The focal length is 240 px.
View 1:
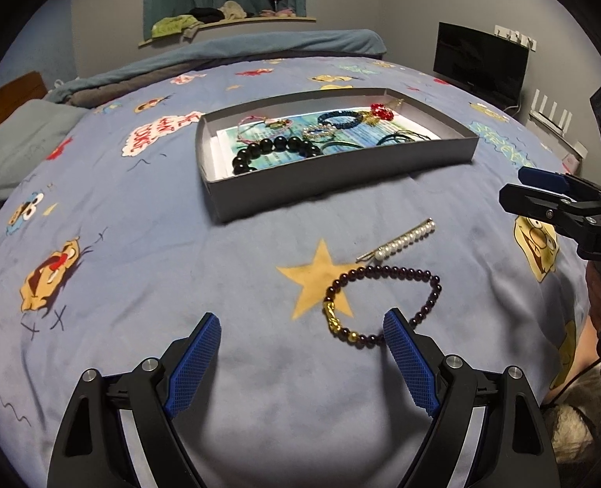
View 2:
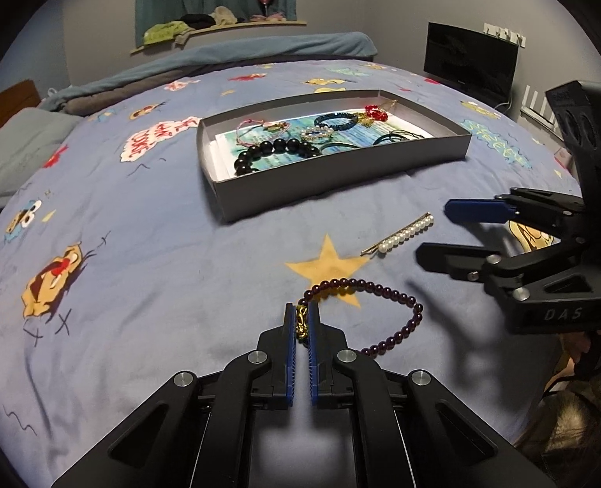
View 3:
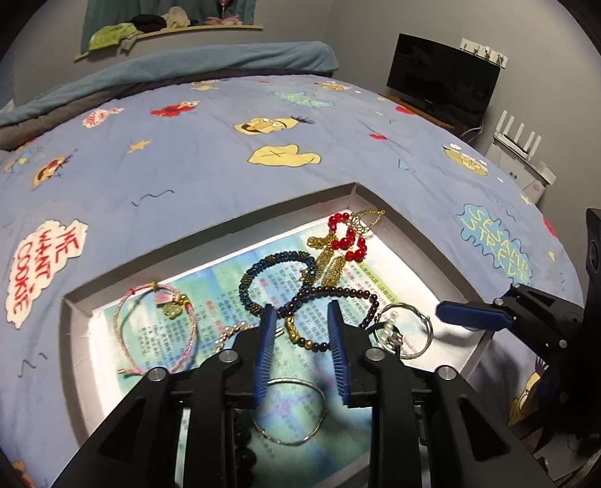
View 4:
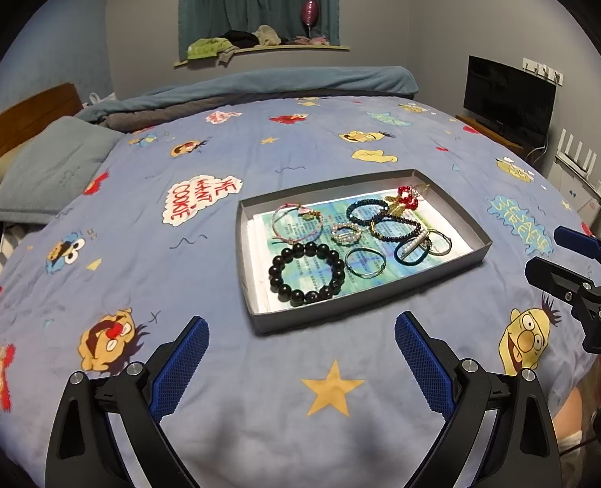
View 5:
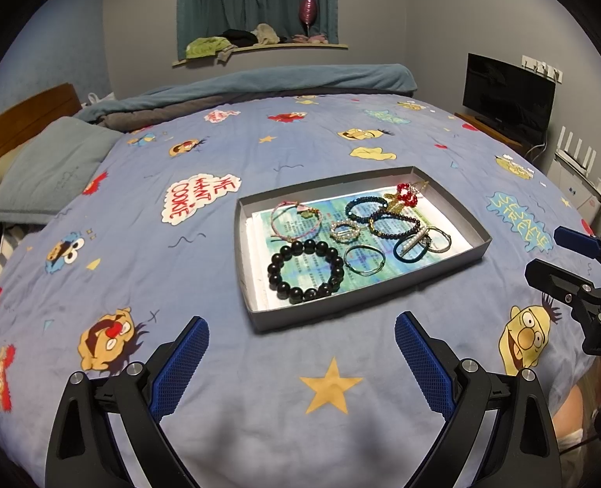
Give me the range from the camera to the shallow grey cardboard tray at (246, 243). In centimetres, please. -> Looks like 29.7 cm.
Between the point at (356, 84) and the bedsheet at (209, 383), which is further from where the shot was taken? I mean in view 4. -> The point at (356, 84), I'd say.
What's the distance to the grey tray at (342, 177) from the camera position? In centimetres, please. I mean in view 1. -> Approximately 17.8 cm.
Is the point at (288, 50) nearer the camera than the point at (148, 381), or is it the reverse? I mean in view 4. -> It's the point at (148, 381).
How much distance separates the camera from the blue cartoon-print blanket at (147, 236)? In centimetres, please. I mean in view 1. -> Estimated at 16.3 cm.
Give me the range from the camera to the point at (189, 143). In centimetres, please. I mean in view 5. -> Close to 60.9 cm.
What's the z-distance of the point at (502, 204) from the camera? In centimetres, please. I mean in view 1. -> Roughly 11.4 cm from the viewpoint.
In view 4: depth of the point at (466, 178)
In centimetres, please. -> 40.5 cm or so.
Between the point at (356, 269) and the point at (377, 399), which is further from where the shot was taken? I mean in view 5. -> The point at (356, 269), it's more distant.
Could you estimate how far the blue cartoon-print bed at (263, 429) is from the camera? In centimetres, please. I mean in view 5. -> Depth: 14.9 cm.
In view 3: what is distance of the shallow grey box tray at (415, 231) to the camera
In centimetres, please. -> Maybe 19.4 cm.
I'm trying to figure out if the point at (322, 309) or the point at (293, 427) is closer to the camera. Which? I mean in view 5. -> Closer: the point at (293, 427)
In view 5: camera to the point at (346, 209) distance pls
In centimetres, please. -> 33.1 cm.
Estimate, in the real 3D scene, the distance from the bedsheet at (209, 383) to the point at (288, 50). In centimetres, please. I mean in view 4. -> Somewhere around 240.0 cm.
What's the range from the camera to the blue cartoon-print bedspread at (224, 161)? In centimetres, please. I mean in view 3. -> Close to 30.1 cm.
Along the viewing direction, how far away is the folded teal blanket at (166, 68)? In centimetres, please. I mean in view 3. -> Maybe 62.9 cm.
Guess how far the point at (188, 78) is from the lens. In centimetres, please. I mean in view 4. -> Depth: 160.2 cm.
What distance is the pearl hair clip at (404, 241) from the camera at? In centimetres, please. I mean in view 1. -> Roughly 14.9 cm.
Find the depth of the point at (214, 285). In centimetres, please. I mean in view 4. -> About 26.1 cm.
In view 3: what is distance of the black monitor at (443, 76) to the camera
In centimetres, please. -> That's 95.6 cm.
